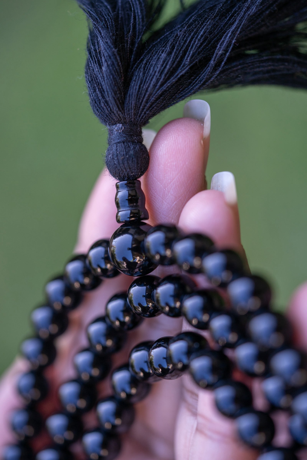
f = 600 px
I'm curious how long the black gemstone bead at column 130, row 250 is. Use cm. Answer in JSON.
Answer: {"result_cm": 1.1}
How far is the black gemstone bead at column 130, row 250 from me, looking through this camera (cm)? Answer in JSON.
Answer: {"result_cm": 12.0}
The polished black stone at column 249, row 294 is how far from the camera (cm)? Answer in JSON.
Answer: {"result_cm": 10.7}
